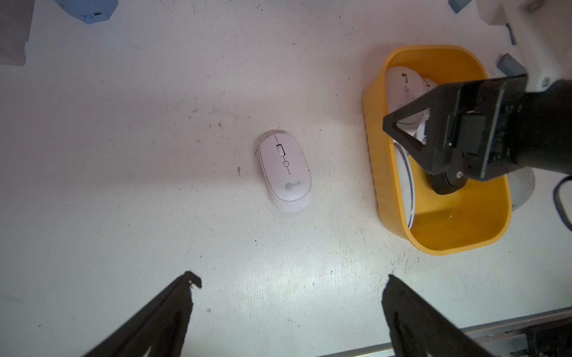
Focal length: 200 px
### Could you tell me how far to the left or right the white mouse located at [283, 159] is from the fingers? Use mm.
4 mm to the left

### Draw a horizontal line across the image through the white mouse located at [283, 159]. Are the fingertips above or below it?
below

